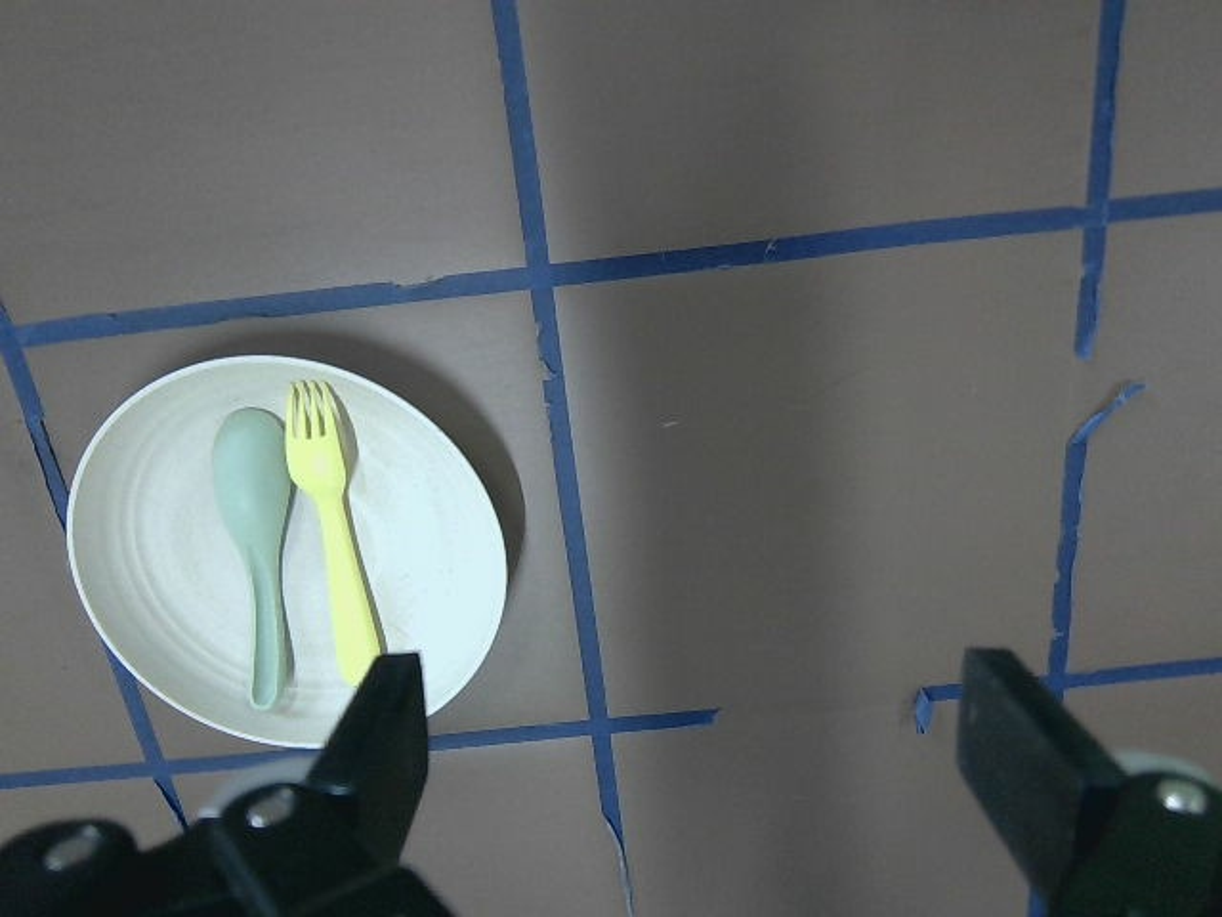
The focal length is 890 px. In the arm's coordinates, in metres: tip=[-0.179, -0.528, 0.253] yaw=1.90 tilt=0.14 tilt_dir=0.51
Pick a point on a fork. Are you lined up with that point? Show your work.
Fork: pixel (312, 430)
Where the gripper would land: (649, 354)
Gap right in the image: about -0.149 m
Gap up in the image: about -0.028 m
Image right, in the arm's axes = (cos(yaw), sin(yaw)) = (cos(1.90), sin(1.90)) = (-0.323, 0.946)
Image up, in the arm's axes = (-sin(yaw), cos(yaw)) = (-0.946, -0.323)
Move = gap right * image right + gap up * image up = -0.149 * (-0.323, 0.946) + (-0.028) * (-0.946, -0.323) = (0.075, -0.132) m
New position = tip + move = (-0.179, -0.528) + (0.075, -0.132) = (-0.104, -0.660) m
Distance to move = sqrt(0.075^2 + (-0.132)^2) = 0.152 m
Lined up (within 0.02 m)? 0.152 >= 0.02, so no
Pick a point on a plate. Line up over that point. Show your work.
Plate: pixel (159, 574)
Where the gripper would land: (649, 354)
Gap right in the image: about -0.239 m
Gap up in the image: about -0.105 m
Image right, in the arm's axes = (cos(yaw), sin(yaw)) = (cos(1.90), sin(1.90)) = (-0.323, 0.946)
Image up, in the arm's axes = (-sin(yaw), cos(yaw)) = (-0.946, -0.323)
Move = gap right * image right + gap up * image up = -0.239 * (-0.323, 0.946) + (-0.105) * (-0.946, -0.323) = (0.177, -0.192) m
New position = tip + move = (-0.179, -0.528) + (0.177, -0.192) = (-0.002, -0.720) m
Distance to move = sqrt(0.177^2 + (-0.192)^2) = 0.261 m
Lined up to begin with (within 0.02 m)? 0.261 >= 0.02, so no
